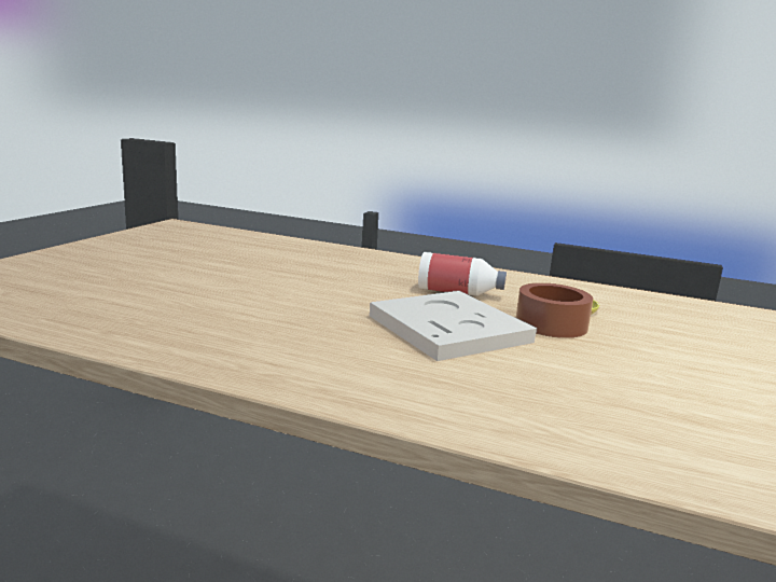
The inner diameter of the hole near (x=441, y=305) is 5.1 centimeters.
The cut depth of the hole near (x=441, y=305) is 0.5 centimeters.
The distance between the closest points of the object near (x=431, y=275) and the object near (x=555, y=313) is 6.0 centimeters.
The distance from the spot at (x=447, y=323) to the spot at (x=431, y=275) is 19.0 centimeters.
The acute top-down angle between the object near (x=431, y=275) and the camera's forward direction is 77 degrees.
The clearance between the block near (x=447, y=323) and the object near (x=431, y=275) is 2.7 centimeters.
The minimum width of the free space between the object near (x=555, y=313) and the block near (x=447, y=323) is 2.2 centimeters.
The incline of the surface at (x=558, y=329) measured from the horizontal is 90 degrees.
